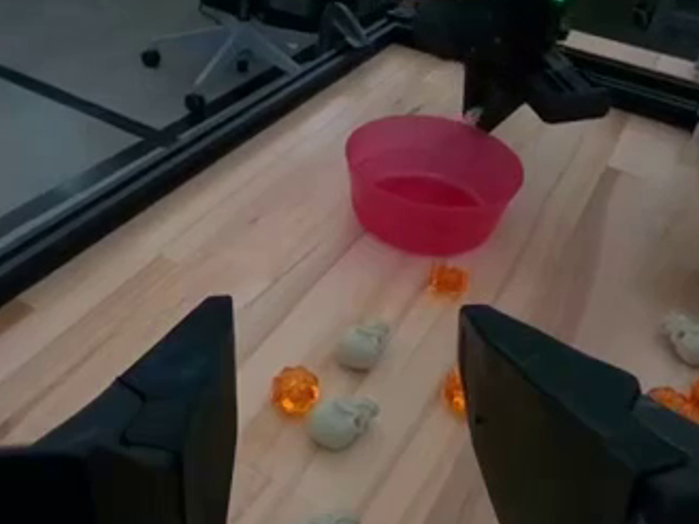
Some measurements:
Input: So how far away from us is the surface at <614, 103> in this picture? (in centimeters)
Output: 64.8 centimeters
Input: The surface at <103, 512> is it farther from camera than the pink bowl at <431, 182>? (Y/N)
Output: N
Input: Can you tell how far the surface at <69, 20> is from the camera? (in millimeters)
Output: 2746 millimeters
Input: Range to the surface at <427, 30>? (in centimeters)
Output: 46.2 centimeters
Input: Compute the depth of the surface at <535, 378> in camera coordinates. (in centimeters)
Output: 8.6 centimeters
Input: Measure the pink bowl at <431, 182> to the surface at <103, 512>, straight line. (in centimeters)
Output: 47.4 centimeters
